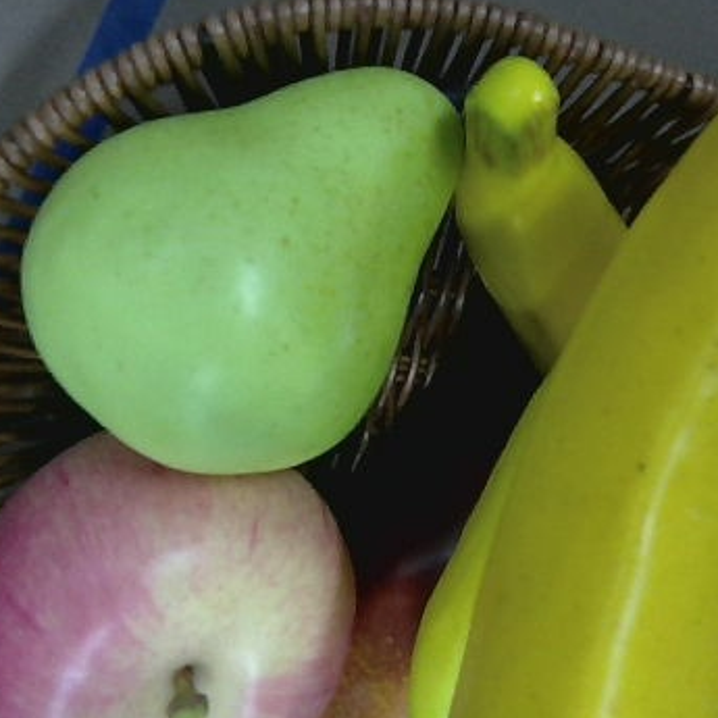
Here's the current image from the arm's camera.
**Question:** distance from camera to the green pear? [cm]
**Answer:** The distance between the camera and the green pear comes out to 16.6cm.

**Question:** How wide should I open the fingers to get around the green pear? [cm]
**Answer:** From the image, the width of the green pear is estimated at 6.8cm.

